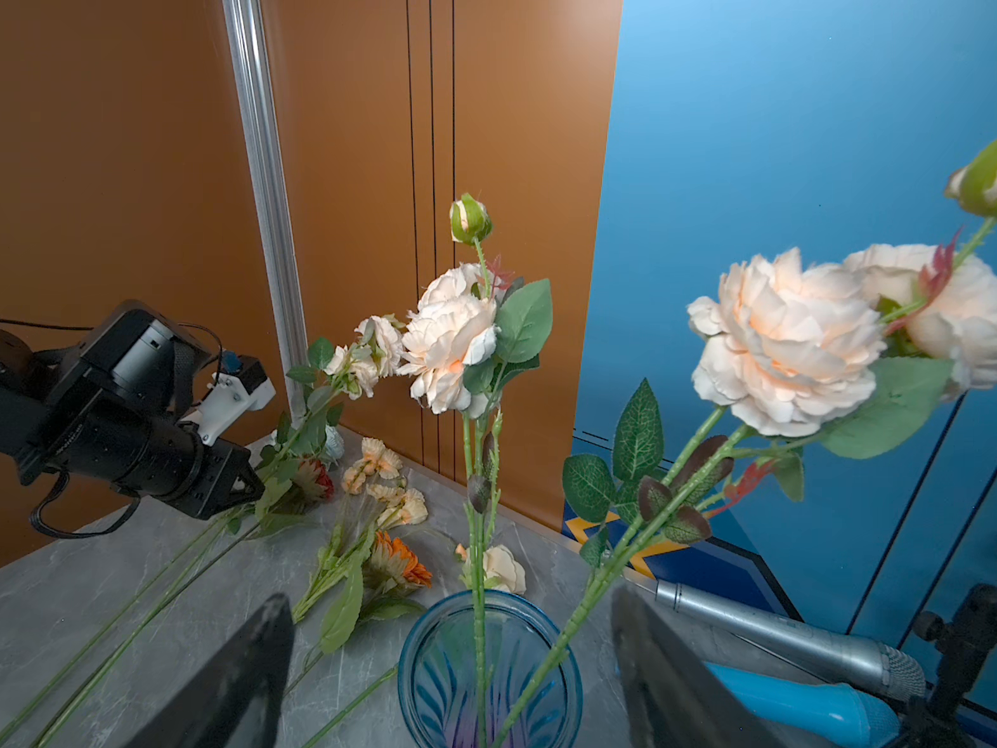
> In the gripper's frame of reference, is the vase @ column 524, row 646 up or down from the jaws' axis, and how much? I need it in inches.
Move the gripper 6.9 in down.
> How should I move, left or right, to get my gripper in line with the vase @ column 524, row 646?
The vase @ column 524, row 646? right.
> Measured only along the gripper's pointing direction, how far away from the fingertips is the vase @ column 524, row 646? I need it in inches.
4.1 in more.
